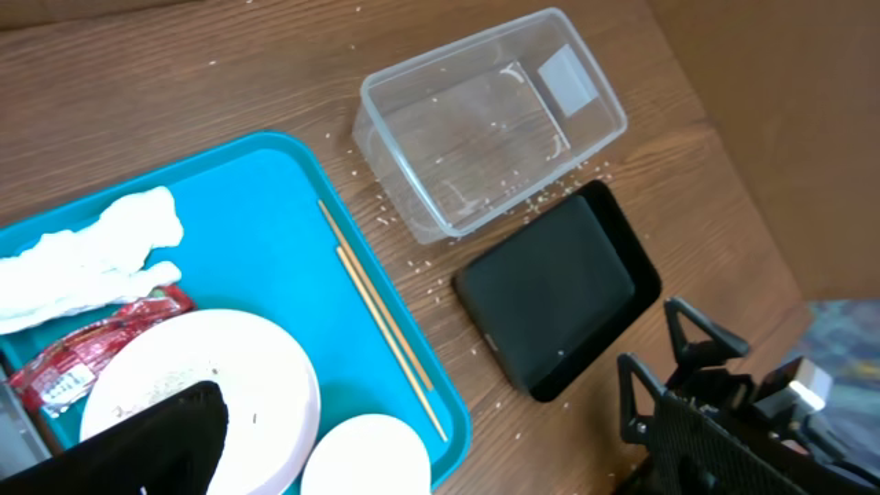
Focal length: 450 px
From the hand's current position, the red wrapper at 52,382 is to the left.
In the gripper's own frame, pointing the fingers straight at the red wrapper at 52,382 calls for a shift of 12 inches left and 7 inches down.
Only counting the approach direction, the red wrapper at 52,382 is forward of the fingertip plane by 8 inches.
